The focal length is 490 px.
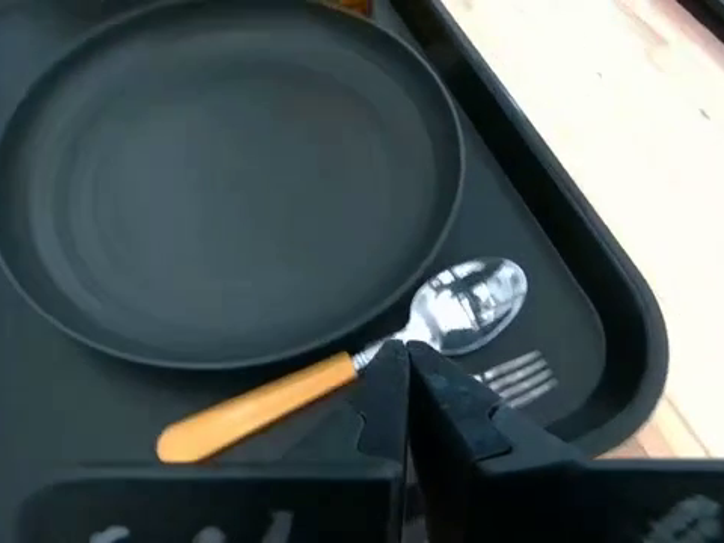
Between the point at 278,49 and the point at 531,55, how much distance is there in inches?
7.22

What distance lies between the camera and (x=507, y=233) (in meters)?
0.28

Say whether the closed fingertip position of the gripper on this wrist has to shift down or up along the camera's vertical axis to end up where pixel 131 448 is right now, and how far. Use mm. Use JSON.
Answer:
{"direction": "down", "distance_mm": 63}

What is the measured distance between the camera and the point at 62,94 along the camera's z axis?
28.5 cm

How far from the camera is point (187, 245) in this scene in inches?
10.42

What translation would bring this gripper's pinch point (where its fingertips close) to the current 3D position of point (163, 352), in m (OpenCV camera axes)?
(-0.103, 0.018, 0.118)

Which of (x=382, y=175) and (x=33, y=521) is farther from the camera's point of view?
(x=382, y=175)

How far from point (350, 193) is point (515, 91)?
15.2cm

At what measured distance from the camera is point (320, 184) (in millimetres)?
284

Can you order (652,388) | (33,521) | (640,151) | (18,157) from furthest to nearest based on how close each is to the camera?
1. (640,151)
2. (18,157)
3. (652,388)
4. (33,521)

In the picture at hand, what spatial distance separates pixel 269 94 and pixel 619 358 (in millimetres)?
255

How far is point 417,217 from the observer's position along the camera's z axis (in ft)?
0.85

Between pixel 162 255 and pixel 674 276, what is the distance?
0.942 ft

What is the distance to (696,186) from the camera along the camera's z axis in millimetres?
308

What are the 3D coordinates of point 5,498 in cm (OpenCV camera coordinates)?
(-15.8, 10.0, 21.4)

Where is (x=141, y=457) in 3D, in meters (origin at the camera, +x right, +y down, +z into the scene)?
(-0.102, 0.086, 0.223)

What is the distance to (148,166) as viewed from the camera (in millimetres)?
286

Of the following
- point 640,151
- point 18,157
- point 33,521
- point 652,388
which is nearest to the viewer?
point 33,521

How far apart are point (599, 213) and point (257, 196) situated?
0.672 ft

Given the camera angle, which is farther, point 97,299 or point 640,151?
point 640,151

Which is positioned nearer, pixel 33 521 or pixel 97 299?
pixel 33 521

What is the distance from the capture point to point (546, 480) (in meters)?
0.04

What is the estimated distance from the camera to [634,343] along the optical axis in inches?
9.46

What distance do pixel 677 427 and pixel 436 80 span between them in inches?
8.84

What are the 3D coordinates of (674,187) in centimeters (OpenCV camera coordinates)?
(19.8, -5.3, 30.7)

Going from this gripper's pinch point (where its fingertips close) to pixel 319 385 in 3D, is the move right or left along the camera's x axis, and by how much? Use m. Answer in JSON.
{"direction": "left", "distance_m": 0.031}

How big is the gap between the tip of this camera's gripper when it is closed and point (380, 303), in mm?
115
